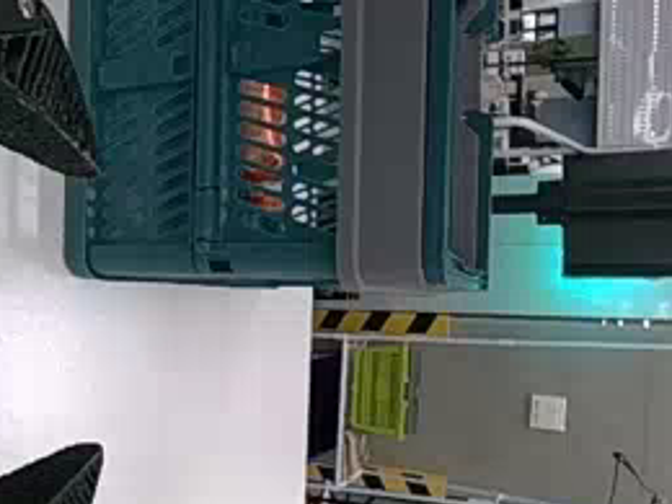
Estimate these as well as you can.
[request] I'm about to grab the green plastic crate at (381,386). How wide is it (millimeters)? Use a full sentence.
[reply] Edge to edge, the green plastic crate at (381,386) spans 202 millimeters.
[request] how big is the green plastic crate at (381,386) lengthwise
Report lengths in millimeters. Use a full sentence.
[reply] The length of the green plastic crate at (381,386) is about 313 millimeters.
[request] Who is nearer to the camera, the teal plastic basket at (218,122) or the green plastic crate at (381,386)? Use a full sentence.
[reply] Of the teal plastic basket at (218,122) and the green plastic crate at (381,386), the lower depth value goes to the teal plastic basket.
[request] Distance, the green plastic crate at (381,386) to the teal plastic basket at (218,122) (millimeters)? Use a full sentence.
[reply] The distance separating the green plastic crate at (381,386) and the teal plastic basket at (218,122) is roughly 1721 millimeters.
